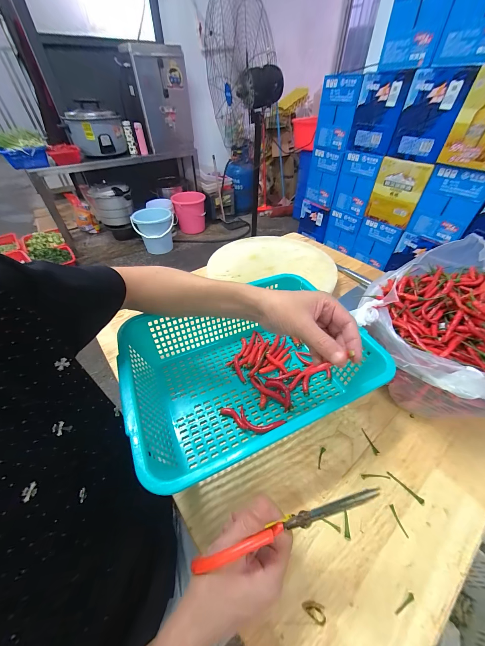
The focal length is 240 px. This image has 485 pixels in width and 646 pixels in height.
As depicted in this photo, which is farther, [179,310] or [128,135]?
[128,135]

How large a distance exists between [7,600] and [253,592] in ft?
0.64

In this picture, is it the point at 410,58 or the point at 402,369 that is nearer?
the point at 402,369

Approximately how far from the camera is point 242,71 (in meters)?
1.12

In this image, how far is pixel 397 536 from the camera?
310mm

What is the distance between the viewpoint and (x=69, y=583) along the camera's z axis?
25.5cm

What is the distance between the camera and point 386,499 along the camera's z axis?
1.106ft

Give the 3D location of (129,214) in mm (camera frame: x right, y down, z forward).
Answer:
(-1082, -1043, 2290)

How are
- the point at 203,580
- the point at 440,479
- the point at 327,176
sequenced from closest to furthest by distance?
the point at 203,580 < the point at 440,479 < the point at 327,176

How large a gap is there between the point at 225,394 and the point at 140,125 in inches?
101.35

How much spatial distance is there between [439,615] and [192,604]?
0.904ft

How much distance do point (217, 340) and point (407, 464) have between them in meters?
0.39

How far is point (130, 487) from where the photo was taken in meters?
0.37

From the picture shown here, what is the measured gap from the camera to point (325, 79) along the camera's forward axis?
118.6 centimetres

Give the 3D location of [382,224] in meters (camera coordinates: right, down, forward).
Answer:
(0.740, -0.522, 1.262)

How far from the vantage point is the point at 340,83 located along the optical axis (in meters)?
1.15

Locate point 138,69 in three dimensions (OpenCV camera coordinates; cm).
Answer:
(-78.8, -192.9, 181.7)

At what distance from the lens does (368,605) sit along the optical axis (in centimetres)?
26.8

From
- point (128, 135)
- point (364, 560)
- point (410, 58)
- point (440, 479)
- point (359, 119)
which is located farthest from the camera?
point (128, 135)

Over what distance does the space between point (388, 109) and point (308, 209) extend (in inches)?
24.13

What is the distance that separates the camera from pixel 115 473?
1.173 ft

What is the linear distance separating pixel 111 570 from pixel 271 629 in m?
0.20

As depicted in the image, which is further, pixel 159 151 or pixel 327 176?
pixel 159 151
